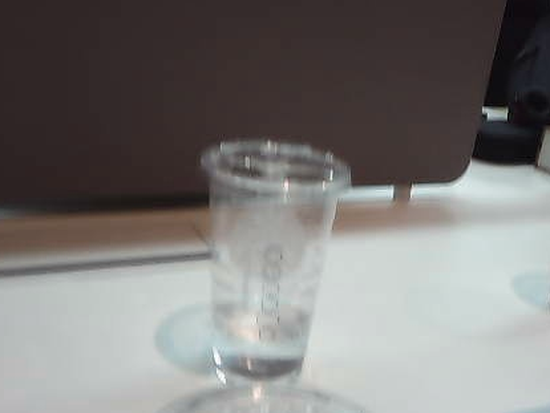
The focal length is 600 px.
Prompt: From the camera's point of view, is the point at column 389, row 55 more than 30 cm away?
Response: yes

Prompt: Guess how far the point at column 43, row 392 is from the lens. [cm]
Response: approx. 38.6 cm

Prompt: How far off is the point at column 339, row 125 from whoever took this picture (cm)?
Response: approx. 73.5 cm

